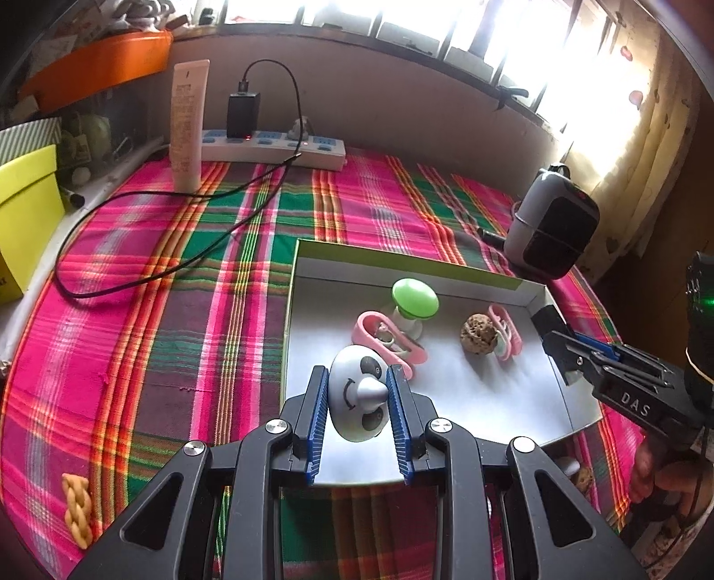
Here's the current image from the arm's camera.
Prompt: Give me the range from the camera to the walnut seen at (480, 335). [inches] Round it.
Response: 7 in.

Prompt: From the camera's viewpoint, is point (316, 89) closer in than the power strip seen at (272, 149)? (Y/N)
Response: N.

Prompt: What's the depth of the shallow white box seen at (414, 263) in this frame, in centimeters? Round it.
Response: 20 cm.

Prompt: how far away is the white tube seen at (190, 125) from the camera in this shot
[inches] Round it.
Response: 7 in.

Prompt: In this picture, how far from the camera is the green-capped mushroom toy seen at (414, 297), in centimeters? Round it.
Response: 17 cm.

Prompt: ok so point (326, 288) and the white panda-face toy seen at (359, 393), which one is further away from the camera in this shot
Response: Point (326, 288).

